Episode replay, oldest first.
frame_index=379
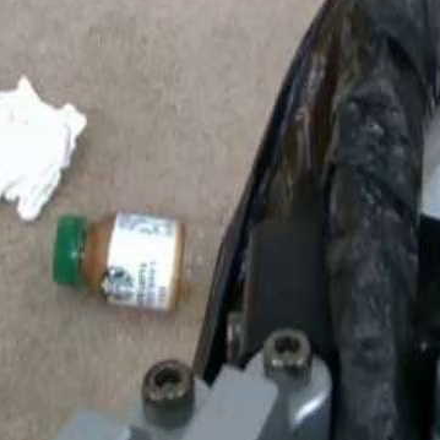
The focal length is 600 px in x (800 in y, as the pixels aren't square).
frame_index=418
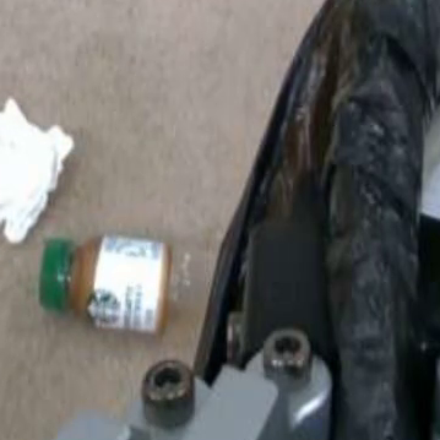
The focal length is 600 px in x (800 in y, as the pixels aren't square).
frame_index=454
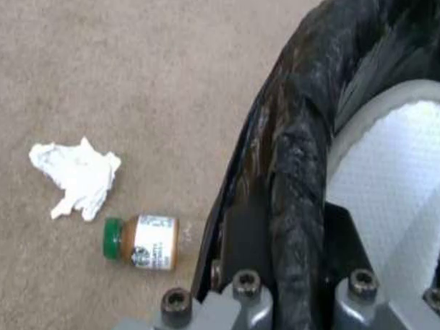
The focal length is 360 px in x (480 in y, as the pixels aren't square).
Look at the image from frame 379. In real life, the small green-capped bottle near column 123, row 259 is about 91mm long.
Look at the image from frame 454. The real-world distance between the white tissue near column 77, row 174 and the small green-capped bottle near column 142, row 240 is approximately 131mm.
